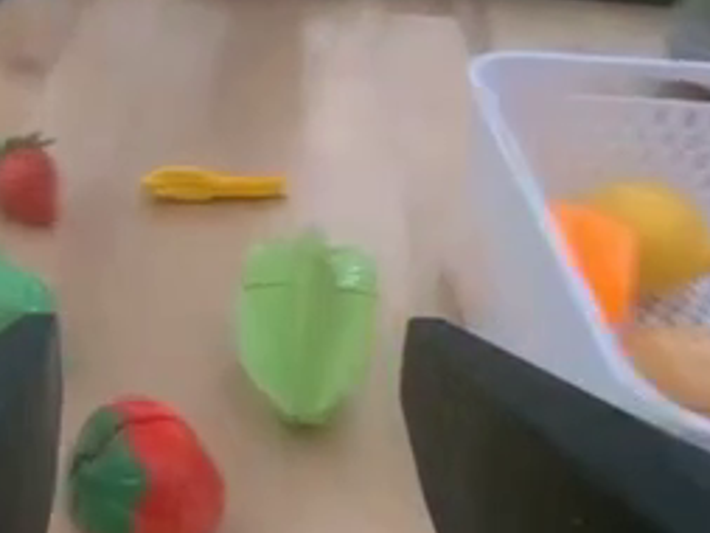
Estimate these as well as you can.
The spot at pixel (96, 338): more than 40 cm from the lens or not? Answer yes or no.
no

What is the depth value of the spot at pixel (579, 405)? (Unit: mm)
Depth: 91 mm.

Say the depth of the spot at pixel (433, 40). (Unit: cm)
Looks like 58.8 cm.

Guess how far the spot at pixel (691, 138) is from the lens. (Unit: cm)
It's about 39.9 cm away.

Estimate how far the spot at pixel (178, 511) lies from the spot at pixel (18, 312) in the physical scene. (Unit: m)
I get 0.100 m.

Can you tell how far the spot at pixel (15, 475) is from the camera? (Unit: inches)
Around 3.2 in.

